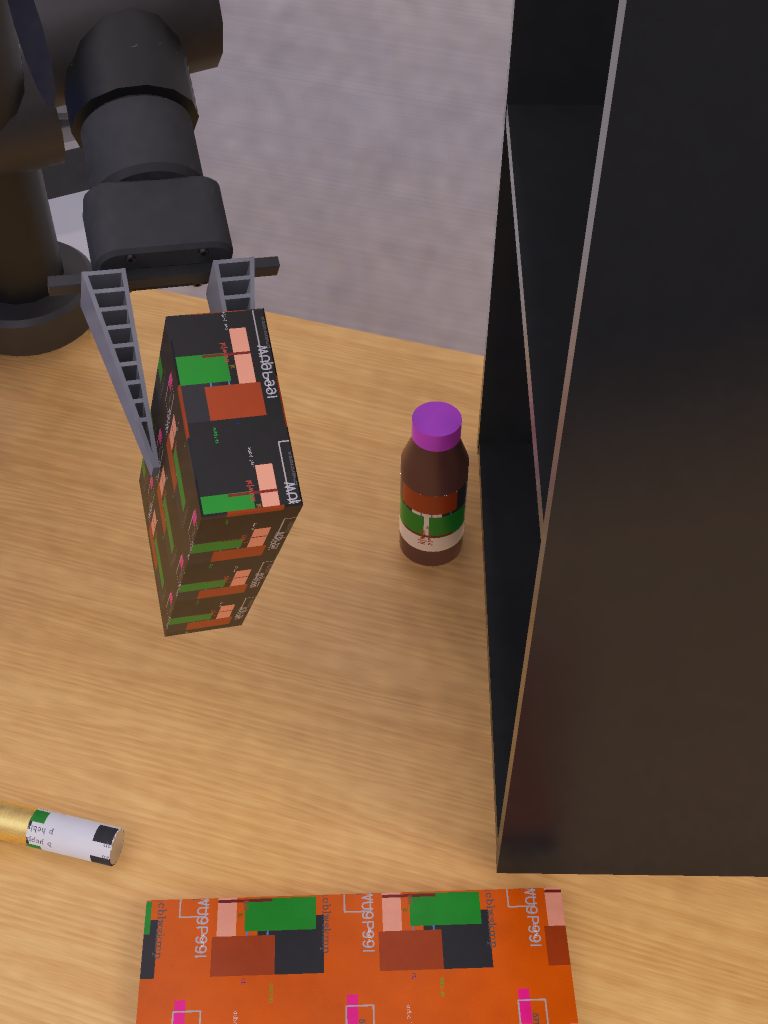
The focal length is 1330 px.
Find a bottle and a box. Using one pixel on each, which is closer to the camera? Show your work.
Bottle: pixel (433, 486), depth ≈ 81.2 cm
Box: pixel (217, 469), depth ≈ 50.3 cm
Comparison: 50.3 < 81.2
Answer: box
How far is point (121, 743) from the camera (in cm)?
78.2
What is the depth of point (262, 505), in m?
0.503
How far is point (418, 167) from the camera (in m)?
1.287
